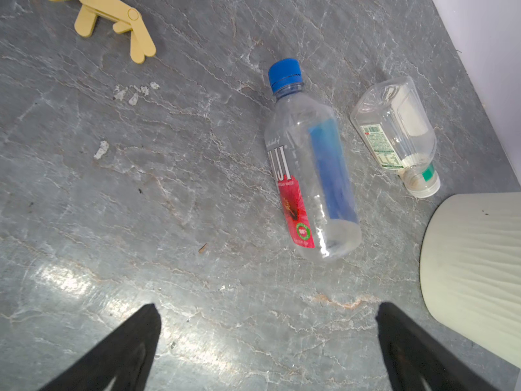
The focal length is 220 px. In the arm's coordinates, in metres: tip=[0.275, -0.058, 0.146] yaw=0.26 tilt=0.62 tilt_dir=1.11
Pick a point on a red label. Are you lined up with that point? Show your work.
Red label: pixel (294, 207)
Where the gripper would land if lowered vertically: (201, 246)
Gap right in the picture: about 0.076 m
Gap up in the picture: about 0.037 m
Picture right, in the arm's axes = (cos(yaw), sin(yaw)) = (cos(0.26), sin(0.26)) = (0.966, 0.257)
Picture up, in the arm's axes = (-sin(yaw), cos(yaw)) = (-0.257, 0.966)
Move = gap right * picture right + gap up * picture up = 0.076 * (0.966, 0.257) + 0.037 * (-0.257, 0.966) = (0.064, 0.055) m
Target = tip + move = (0.275, -0.058) + (0.064, 0.055) = (0.339, -0.003) m
Distance to move = sqrt(0.064^2 + 0.055^2) = 0.084 m
Lined up (within 0.02 m)? 0.084 >= 0.02, so no
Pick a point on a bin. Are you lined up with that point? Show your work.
Bin: pixel (501, 270)
Where the gripper would land if lowered vertically: (201, 246)
Gap right in the picture: about 0.339 m
Gap up in the picture: about -0.041 m
Picture right, in the arm's axes = (cos(yaw), sin(yaw)) = (cos(0.26), sin(0.26)) = (0.966, 0.257)
Picture up, in the arm's axes = (-sin(yaw), cos(yaw)) = (-0.257, 0.966)
Move = gap right * picture right + gap up * picture up = 0.339 * (0.966, 0.257) + (-0.041) * (-0.257, 0.966) = (0.338, 0.048) m
Target = tip + move = (0.275, -0.058) + (0.338, 0.048) = (0.613, -0.010) m
Distance to move = sqrt(0.338^2 + 0.048^2) = 0.341 m
Lined up (within 0.02 m)? 0.341 >= 0.02, so no
